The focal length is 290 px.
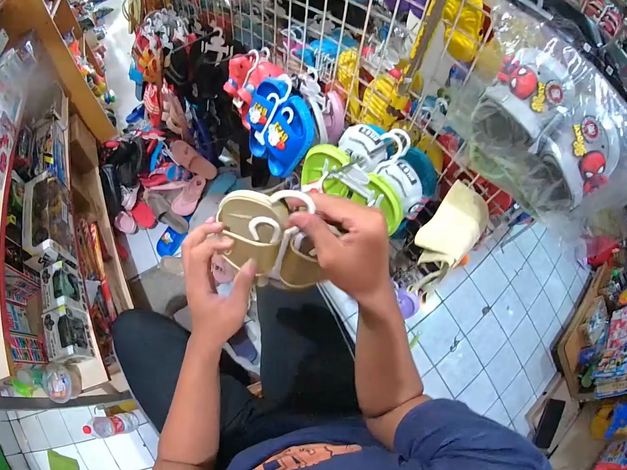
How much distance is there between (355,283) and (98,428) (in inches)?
43.29

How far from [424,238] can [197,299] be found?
1.127ft

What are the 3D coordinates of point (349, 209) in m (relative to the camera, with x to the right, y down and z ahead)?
(0.034, -0.023, 0.270)

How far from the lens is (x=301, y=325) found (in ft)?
1.827

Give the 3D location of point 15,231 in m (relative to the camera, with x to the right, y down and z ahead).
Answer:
(-0.800, 0.009, 0.480)

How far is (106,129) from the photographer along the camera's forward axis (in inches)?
47.29

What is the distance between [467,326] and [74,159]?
78.63 inches

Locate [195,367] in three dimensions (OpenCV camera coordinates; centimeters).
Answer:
(-14.6, 17.7, 33.0)

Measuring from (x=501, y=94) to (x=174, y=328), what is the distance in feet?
1.622

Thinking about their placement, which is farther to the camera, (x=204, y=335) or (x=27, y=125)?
(x=27, y=125)

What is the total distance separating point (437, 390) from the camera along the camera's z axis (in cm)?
103.5

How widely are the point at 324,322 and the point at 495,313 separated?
3.540ft

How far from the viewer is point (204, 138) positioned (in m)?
1.049

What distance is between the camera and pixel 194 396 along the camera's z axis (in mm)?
330

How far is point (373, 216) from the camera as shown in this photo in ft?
0.882

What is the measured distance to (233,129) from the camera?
41.77 inches

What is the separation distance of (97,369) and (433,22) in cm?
91.6

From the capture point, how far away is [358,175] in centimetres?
45.3

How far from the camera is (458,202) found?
0.443 metres
